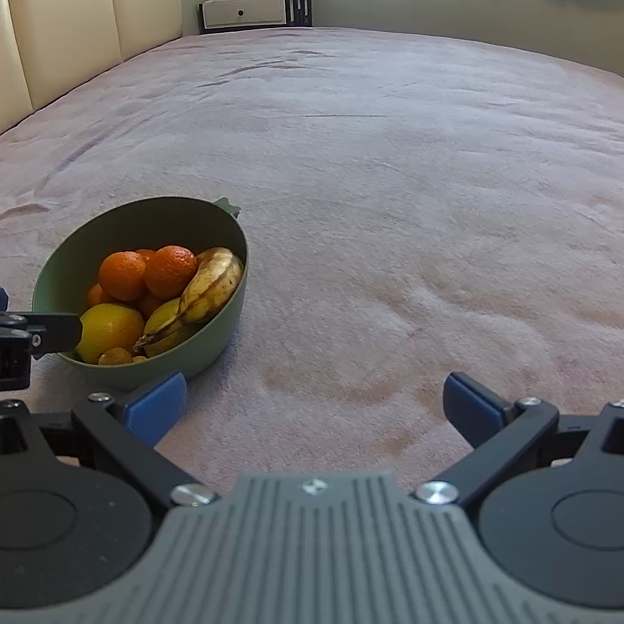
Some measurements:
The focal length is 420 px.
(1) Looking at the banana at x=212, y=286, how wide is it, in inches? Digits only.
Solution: 1.2
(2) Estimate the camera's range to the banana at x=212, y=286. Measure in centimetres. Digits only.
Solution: 28.2
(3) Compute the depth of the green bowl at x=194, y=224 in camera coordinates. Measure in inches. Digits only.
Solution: 15.0
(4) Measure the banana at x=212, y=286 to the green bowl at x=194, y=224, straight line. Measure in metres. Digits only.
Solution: 0.122
